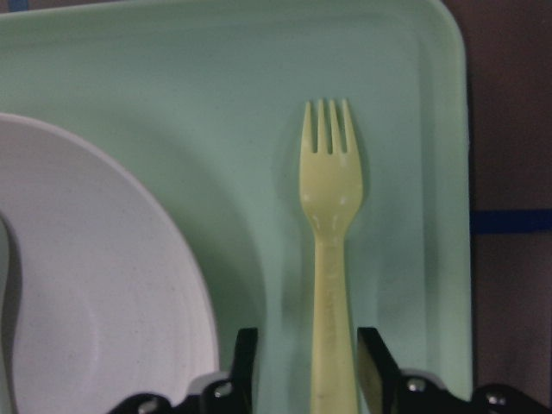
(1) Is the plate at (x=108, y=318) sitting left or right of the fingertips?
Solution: Should be left.
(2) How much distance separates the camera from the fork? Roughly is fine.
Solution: Somewhere near 0.16 m.
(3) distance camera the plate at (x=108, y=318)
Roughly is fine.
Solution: 0.18 m or so.
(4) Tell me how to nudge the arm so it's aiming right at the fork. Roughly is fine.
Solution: Shift it 0.01 m to the right and 0.07 m up.
